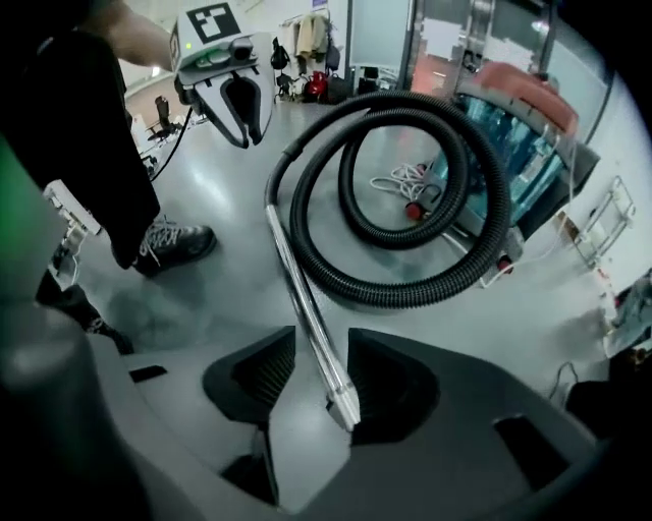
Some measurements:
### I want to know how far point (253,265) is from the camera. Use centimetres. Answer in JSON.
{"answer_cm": 32.1}

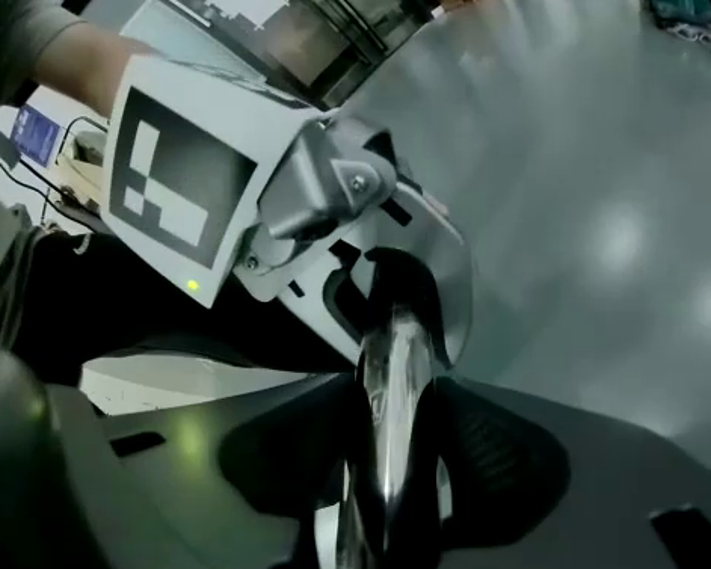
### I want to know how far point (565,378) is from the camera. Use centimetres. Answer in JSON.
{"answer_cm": 29.7}

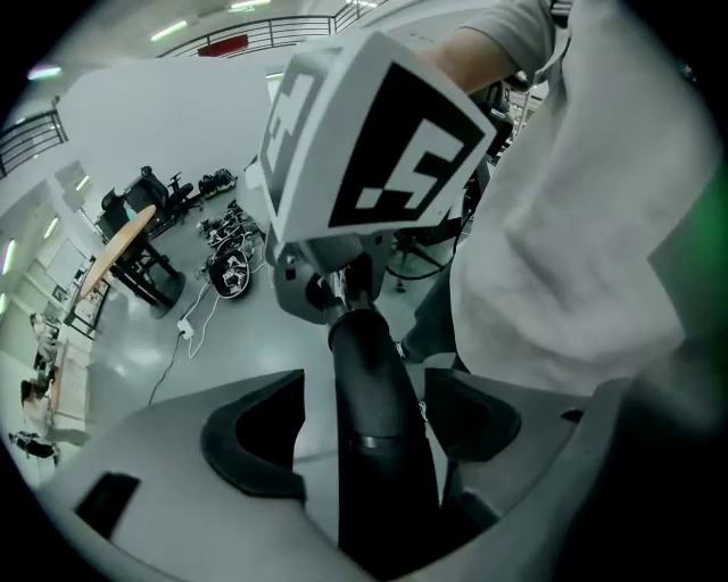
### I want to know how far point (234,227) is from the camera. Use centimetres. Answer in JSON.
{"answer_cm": 150.3}

